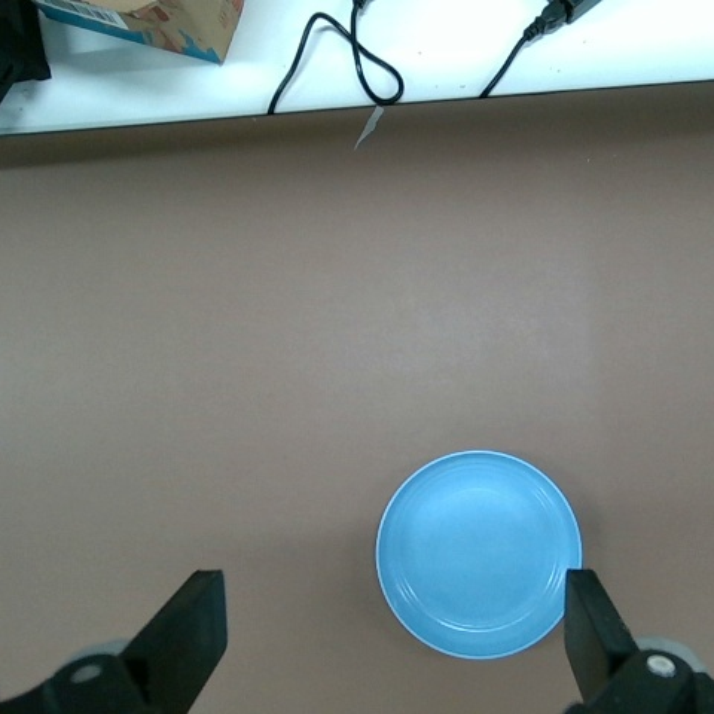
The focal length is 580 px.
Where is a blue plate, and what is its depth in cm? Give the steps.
Position in the image: (479, 536)
Edges: (441, 650), (512, 457)
Apparent span = √((512 − 441)² + (650 − 457)²) = 206 px
Actual span ≈ 19.8 cm
Depth = focal length × actual span / apparent span = 580 × 19.8 / 206 = 55.7 cm
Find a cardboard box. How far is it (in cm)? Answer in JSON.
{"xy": [195, 29], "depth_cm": 57.2}
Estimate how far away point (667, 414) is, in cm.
58.4
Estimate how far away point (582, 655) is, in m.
0.133
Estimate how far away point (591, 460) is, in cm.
58.2
